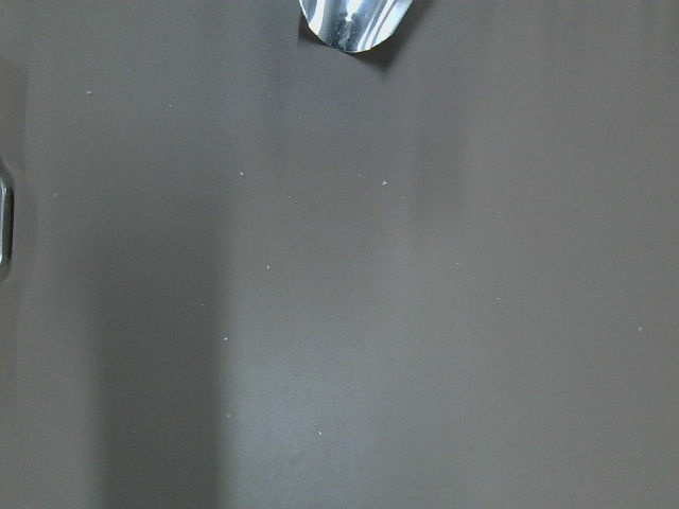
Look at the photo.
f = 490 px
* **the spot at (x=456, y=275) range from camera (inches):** 14
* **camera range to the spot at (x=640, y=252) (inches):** 15
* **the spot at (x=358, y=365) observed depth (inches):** 14
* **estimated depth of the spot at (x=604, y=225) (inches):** 14
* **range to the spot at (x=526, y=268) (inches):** 14
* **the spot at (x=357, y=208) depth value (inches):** 14
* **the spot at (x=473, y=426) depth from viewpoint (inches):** 14
